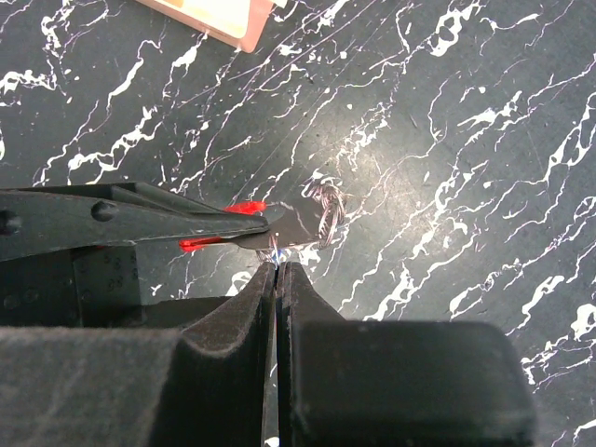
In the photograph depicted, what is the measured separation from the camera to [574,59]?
13.24 inches

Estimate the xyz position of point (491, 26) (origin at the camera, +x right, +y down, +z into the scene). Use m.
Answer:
(0.180, -0.187, 0.338)

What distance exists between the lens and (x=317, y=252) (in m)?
0.38

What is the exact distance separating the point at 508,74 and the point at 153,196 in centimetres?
33.8

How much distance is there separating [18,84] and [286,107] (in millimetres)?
286

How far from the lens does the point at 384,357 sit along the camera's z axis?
32 millimetres

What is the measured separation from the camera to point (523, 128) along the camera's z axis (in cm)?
34.9

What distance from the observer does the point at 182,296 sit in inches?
15.83

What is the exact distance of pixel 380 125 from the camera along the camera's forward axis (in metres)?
0.36

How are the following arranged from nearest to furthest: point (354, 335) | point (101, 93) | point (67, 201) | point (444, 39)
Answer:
point (354, 335) < point (67, 201) < point (444, 39) < point (101, 93)

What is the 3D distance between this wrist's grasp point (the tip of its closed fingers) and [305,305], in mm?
57

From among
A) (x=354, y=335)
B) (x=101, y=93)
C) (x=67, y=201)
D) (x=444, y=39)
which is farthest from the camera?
(x=101, y=93)

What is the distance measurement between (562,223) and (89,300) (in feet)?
1.34

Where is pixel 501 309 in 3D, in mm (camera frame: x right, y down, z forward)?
(210, 86, 376)

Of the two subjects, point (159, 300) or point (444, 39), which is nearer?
point (444, 39)

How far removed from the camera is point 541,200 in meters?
0.36

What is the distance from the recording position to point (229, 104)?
14.46 inches

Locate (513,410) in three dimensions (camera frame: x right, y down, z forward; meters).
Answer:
(0.017, 0.015, 0.029)

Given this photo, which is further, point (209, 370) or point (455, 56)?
point (455, 56)

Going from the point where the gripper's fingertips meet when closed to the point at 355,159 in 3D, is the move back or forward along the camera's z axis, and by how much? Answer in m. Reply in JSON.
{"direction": "forward", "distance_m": 0.216}

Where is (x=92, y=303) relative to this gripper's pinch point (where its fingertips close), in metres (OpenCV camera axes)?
(-0.089, 0.019, 0.022)

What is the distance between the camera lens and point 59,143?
38.7 centimetres

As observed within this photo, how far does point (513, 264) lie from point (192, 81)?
0.37 meters

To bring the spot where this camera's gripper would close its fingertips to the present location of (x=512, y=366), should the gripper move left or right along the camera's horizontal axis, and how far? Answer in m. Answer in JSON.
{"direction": "right", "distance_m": 0.027}

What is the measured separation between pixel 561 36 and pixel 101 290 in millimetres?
426

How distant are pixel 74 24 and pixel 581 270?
22.39 inches
